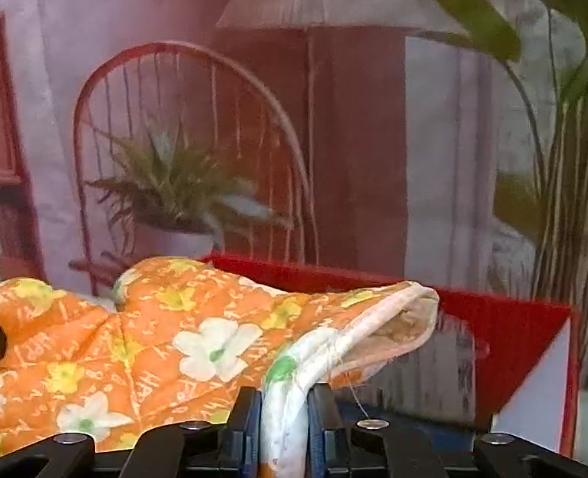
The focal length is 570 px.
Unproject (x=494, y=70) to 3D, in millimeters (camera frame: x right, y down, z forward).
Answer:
(192, -162, 509)

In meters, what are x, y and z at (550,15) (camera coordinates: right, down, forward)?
(0.236, -0.207, 0.462)

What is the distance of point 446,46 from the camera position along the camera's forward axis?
525mm

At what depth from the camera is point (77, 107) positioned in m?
0.814

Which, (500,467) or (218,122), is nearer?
(500,467)

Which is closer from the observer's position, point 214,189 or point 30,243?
point 214,189

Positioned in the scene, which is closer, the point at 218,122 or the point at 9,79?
the point at 218,122

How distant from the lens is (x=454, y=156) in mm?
561

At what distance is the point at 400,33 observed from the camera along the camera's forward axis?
1.782 feet

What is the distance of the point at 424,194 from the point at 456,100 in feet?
0.351

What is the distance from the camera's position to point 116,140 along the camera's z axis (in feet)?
2.607

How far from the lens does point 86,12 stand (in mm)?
743

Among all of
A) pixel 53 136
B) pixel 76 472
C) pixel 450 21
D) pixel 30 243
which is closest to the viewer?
pixel 76 472

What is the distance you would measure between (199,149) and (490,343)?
1.506 feet

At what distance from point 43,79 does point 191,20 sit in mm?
326

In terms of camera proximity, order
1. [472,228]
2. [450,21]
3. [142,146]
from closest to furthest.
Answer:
[450,21] < [472,228] < [142,146]

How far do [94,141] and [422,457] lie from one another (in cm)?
82.3

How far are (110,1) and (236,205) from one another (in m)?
0.336

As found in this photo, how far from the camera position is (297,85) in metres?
0.623

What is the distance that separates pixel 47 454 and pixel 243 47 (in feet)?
2.018

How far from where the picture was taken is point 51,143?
87.2 centimetres

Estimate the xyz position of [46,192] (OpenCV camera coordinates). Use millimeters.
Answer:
(-426, -82, 924)

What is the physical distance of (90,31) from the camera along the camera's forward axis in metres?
0.751
